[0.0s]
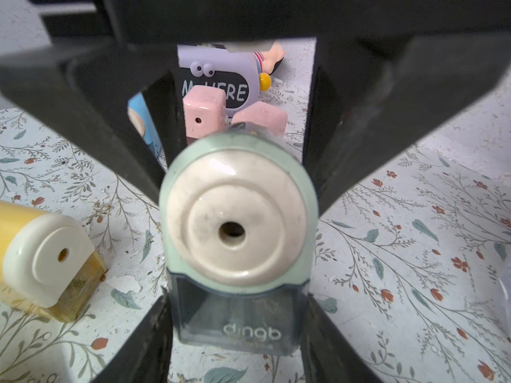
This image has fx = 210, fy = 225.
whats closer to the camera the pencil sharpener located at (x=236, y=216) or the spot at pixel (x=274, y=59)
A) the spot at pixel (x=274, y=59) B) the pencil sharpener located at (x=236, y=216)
B
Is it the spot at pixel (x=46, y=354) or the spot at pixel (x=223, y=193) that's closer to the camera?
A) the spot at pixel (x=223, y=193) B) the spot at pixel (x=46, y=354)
A
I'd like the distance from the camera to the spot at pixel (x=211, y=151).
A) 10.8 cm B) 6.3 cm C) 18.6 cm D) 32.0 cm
B
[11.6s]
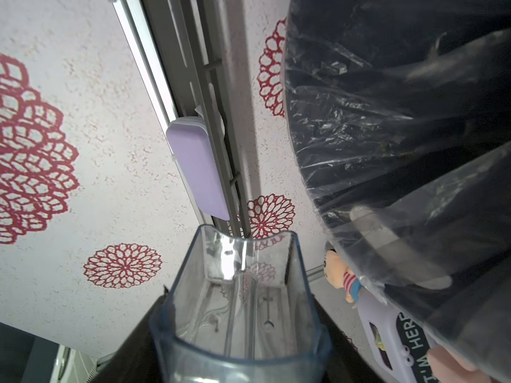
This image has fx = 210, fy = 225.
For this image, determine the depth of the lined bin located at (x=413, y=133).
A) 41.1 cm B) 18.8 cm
B
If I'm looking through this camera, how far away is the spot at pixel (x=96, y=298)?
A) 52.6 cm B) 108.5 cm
A
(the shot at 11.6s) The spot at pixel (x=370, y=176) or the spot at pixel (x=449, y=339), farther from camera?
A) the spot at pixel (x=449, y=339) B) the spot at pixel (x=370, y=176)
B
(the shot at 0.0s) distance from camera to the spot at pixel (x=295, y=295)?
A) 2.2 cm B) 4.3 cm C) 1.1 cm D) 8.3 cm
D
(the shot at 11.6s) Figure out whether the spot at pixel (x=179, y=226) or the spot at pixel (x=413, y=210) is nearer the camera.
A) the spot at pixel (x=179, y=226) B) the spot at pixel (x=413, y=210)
B
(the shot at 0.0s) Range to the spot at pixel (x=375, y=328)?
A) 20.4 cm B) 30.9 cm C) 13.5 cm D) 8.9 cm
A
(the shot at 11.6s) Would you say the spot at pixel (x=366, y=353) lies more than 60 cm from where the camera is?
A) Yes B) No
A
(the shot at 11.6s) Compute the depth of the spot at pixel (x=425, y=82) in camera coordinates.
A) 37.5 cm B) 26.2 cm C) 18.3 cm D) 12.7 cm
C
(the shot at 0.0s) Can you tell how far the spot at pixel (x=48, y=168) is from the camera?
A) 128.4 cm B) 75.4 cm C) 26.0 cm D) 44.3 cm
C
